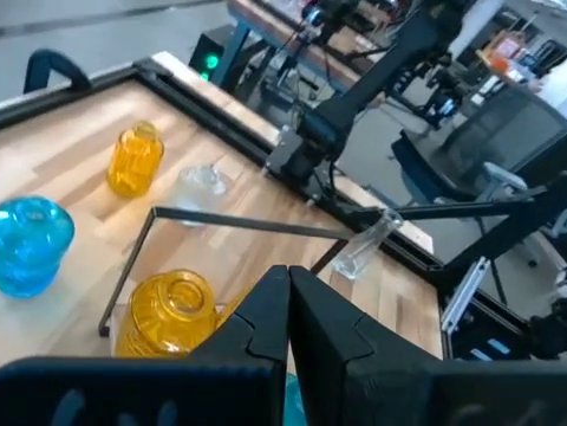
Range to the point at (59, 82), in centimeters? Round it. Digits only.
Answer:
59
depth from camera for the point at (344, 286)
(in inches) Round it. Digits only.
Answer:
25
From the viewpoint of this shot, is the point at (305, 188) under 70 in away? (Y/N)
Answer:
Y
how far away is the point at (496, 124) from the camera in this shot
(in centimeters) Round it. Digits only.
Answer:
255
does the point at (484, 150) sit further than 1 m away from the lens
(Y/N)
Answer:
Y
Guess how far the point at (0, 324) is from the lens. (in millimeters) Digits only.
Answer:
328
